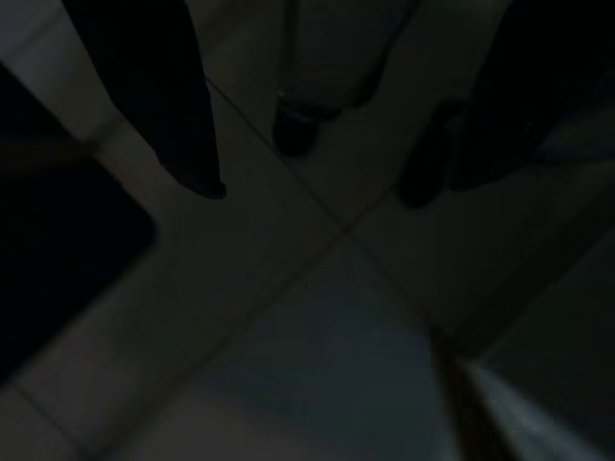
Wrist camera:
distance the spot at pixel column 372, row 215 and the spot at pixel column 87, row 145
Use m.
0.49
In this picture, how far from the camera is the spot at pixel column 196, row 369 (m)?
0.67
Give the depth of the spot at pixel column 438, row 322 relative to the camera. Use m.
0.66
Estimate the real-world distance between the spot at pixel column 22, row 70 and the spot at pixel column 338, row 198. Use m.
0.56
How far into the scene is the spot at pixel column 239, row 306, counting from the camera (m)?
0.66
